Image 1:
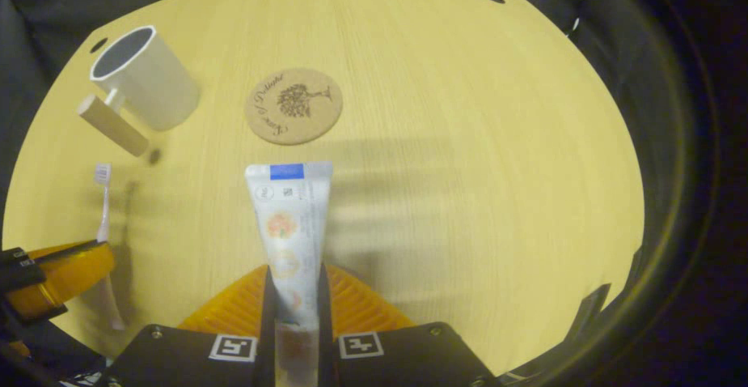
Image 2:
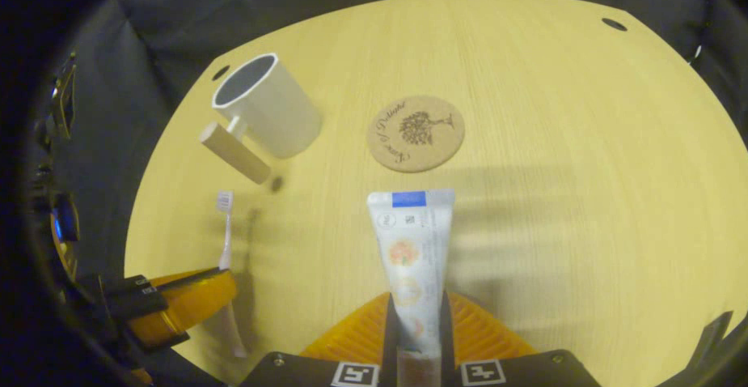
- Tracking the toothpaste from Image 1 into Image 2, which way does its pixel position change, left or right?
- Right.
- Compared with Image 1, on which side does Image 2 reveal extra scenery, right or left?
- Left.
